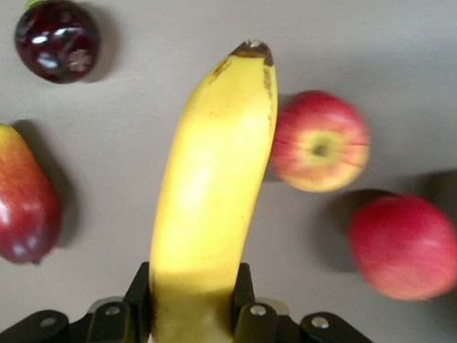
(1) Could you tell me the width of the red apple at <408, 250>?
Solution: It's about 7.3 centimetres across.
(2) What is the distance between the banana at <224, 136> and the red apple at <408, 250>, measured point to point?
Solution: That's roughly 19.2 centimetres.
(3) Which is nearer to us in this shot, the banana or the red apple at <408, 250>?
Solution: The banana, I think.
